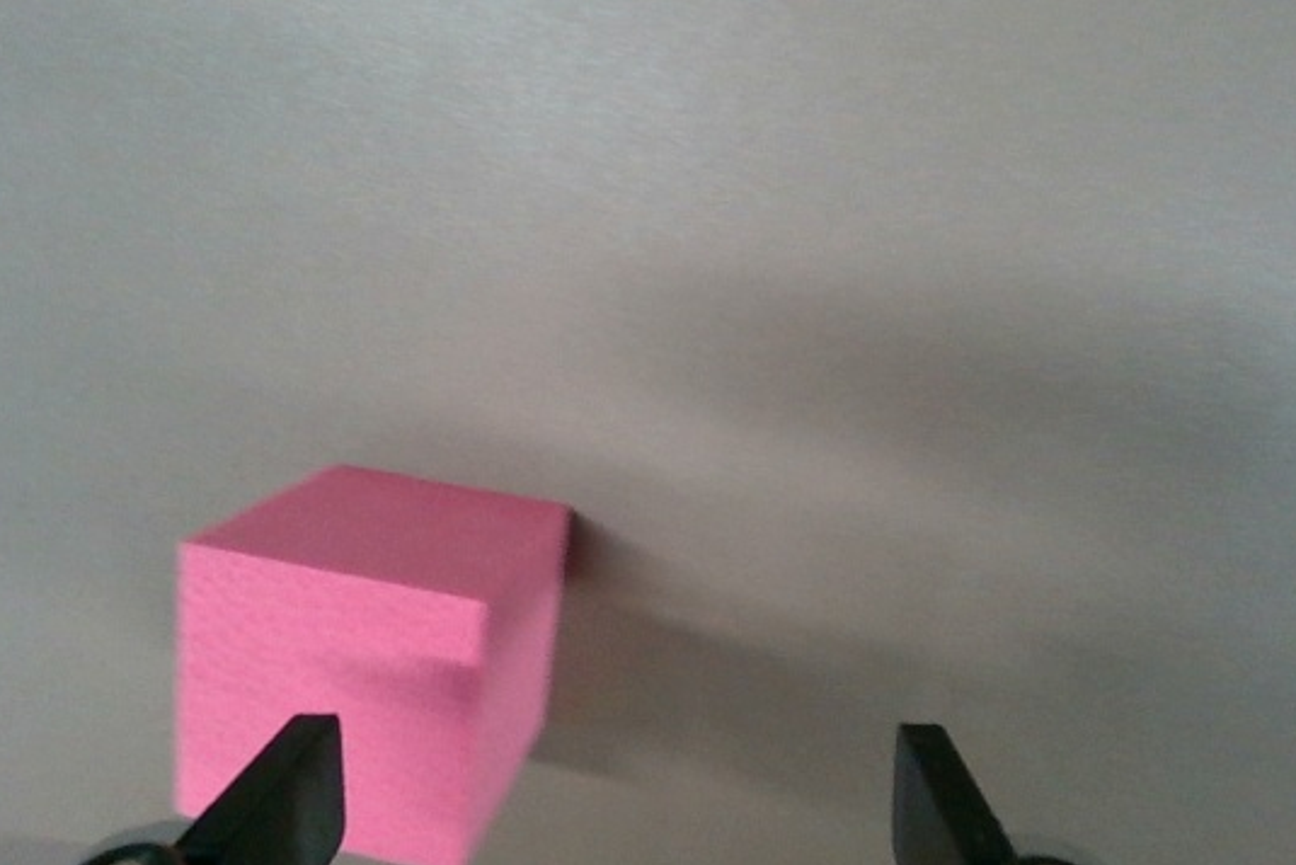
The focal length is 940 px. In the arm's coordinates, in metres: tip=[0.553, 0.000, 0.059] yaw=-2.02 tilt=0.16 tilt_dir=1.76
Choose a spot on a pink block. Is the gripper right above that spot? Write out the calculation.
Pink block: pixel (388, 599)
Spot straight below the gripper: (670, 621)
Gap right in the picture ≈ -0.043 m
Gap up in the picture ≈ 0.027 m
Picture right, in the arm's axes = (cos(yaw), sin(yaw)) = (cos(-2.02), sin(-2.02)) = (-0.434, -0.901)
Picture up, in the arm's axes = (-sin(yaw), cos(yaw)) = (0.901, -0.434)
Move = gap right × picture right + gap up × picture up = -0.043 × (-0.434, -0.901) + 0.027 × (0.901, -0.434) = (0.043, 0.027) m
Target = tip + move = (0.553, 0.000) + (0.043, 0.027) = (0.596, 0.027) m
Length of the move = √(0.043² + 0.027²) = 0.051 m
Lined up (within 0.02 m)? 0.051 ≥ 0.02, so no
